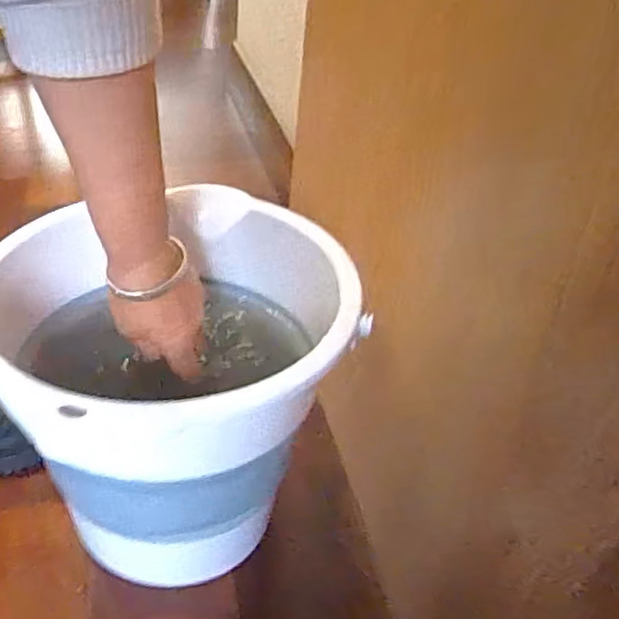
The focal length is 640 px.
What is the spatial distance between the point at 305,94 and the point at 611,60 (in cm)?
42.9

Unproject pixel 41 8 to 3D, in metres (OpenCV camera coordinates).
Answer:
(-0.129, -0.143, 0.294)

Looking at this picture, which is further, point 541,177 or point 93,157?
point 93,157

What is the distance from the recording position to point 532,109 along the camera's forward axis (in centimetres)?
32.3

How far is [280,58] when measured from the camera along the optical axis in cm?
123.6

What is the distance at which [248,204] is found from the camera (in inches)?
20.80

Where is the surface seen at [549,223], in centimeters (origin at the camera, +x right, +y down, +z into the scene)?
(9.6, -3.5, 30.5)

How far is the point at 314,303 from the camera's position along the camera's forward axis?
508mm

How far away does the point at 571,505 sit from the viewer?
1.034ft

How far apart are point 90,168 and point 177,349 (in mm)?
150

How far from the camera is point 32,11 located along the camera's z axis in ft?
0.97

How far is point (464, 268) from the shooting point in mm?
388

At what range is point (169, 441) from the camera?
34.3 centimetres

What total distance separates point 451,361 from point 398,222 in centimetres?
11.2

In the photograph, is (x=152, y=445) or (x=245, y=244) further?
(x=245, y=244)

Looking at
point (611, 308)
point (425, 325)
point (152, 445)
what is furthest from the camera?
point (425, 325)

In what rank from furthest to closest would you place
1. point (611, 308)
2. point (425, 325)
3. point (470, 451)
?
point (425, 325)
point (470, 451)
point (611, 308)

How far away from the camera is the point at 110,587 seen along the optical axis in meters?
0.50

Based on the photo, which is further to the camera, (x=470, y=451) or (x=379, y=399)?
(x=379, y=399)

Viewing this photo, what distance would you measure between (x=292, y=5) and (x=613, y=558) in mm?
1113

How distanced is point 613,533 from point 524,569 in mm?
78

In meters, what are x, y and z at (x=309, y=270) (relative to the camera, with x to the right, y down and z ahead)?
(-0.006, -0.028, 0.508)

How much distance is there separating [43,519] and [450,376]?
38.2 centimetres
